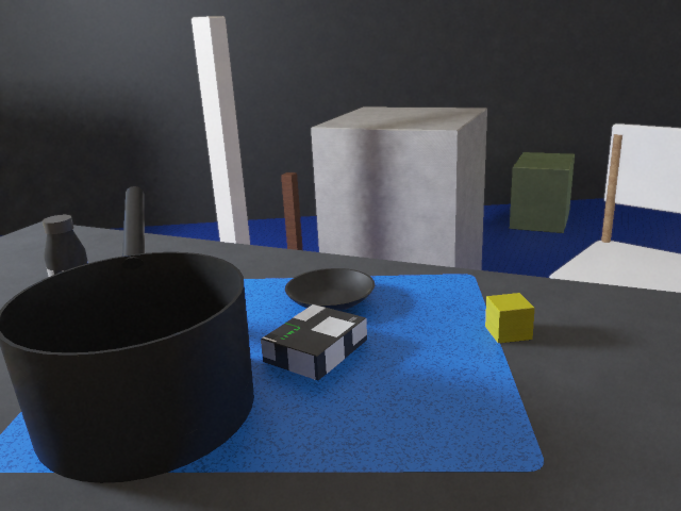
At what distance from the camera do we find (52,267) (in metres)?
0.674

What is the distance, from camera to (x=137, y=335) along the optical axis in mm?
630

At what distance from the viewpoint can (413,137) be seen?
2177 millimetres

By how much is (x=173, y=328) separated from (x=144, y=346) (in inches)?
8.11

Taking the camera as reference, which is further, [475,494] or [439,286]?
[439,286]

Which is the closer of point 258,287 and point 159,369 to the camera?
point 159,369

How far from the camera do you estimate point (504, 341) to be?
0.633 meters

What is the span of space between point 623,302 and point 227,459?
0.486 meters

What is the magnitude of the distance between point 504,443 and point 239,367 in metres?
0.225

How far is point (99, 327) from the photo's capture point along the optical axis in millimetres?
608

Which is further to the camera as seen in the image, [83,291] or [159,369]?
[83,291]

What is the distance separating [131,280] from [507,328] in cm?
38.7

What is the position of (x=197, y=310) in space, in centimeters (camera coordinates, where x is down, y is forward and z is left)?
(5.6, 62.0, 14.6)

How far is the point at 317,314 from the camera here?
655 mm

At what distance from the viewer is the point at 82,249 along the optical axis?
688mm

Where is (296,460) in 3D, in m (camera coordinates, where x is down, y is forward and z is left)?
(0.162, 0.481, 0.035)

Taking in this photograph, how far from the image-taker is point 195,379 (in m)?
0.464
